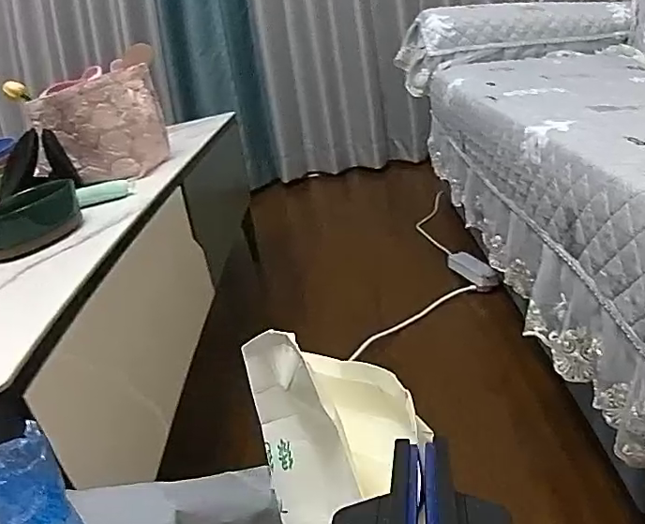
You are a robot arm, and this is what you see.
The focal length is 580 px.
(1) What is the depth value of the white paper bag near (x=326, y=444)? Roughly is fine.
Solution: 14cm
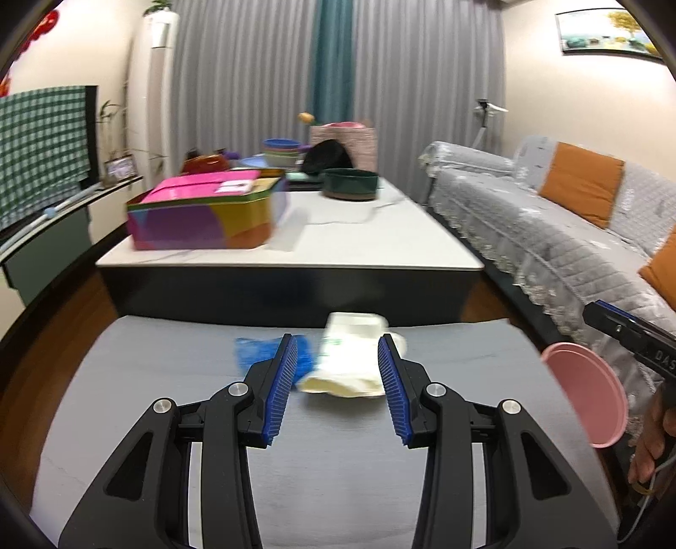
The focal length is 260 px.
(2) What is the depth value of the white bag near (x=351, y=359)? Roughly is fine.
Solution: 29cm
